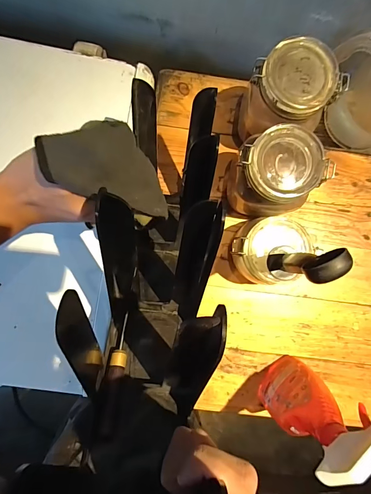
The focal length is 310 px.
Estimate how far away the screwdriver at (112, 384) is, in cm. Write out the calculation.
Edge pixels: (127, 311), (102, 439)
Actual size parallel to the image plane ≈ 14.5 cm
Size in pixels = √((127 − 102)² + (439 − 311)²) = 130 px
Depth = focal length × actual size / size in pixels = 310 × 14.5 / 130 = 34.6 cm
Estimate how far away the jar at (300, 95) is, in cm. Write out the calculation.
Edge pixels: (246, 89), (347, 89)
Actual size parallel to the image plane ≈ 14.9 cm
Size in pixels = 347 − 246 = 101 px
Depth = focal length × actual size / size in pixels = 310 × 14.9 / 101 = 45.7 cm
